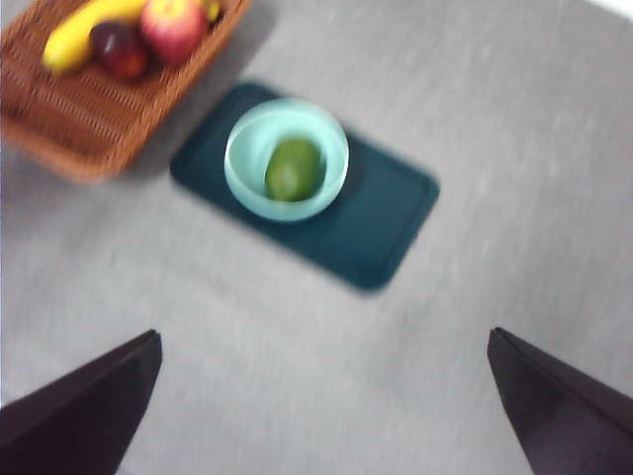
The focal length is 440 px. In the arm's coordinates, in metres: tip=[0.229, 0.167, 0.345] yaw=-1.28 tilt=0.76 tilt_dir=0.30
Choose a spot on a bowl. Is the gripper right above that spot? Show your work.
Bowl: pixel (246, 178)
Where the gripper would land: (322, 395)
Offset right in the picture ≈ -0.079 m
Offset up in the picture ≈ 0.201 m
Picture right, in the arm's axes = (cos(yaw), sin(yaw)) = (cos(-1.28), sin(-1.28)) = (0.287, -0.958)
Picture up, in the arm's axes = (-sin(yaw), cos(yaw)) = (0.958, 0.287)
Move = offset right × picture right + offset up × picture up = -0.079 × (0.287, -0.958) + 0.201 × (0.958, 0.287) = (0.170, 0.133) m
Goal = tip + move = (0.229, 0.167) + (0.170, 0.133) = (0.399, 0.300) m
Distance to move = √(0.170² + 0.133²) = 0.216 m
Lined up (within 0.02 m)? 0.216 ≥ 0.02, so no
